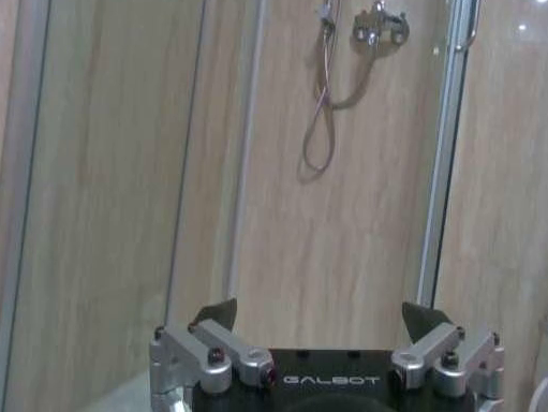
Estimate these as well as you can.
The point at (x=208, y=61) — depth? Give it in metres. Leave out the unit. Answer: 1.311
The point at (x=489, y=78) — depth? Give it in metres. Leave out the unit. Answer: 1.177
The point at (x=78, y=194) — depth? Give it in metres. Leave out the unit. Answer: 0.865
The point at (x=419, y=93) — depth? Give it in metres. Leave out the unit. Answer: 1.252
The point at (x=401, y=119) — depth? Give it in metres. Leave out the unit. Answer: 1.272
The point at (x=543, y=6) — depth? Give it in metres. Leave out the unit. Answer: 1.124
